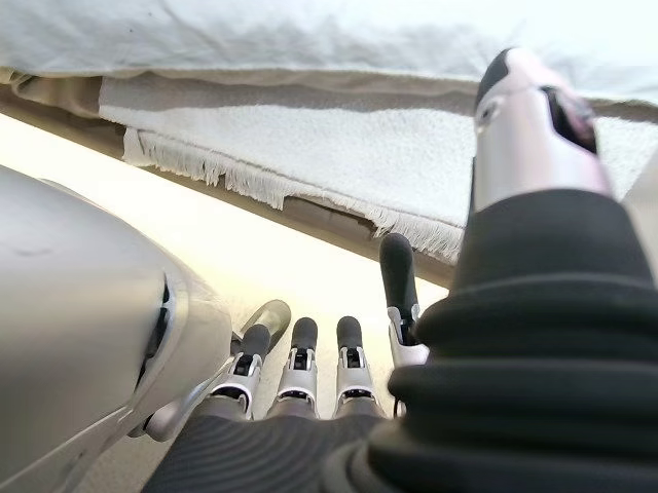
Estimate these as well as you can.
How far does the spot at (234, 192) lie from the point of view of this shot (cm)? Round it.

43

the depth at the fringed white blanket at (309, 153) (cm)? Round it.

36

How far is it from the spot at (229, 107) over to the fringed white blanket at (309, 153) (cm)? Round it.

10

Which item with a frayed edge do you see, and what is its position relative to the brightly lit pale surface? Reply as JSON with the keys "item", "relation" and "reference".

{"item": "white fringed cloth", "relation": "next to", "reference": "brightly lit pale surface"}

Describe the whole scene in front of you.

Your robotic hand, with silver and black fingers, reaches over a brightly lit pale surface. Beyond it lies a white cloth with a fringed edge, with more pale fabric along the top of the view. Large silver and black robot parts fill much of the left and right sides.

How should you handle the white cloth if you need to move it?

Pinch the woven part gently rather than pulling on the loose threads, so that they don't snag in your finger joints.

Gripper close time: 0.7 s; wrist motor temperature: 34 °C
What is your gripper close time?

My gripper close time is 0.7 s.

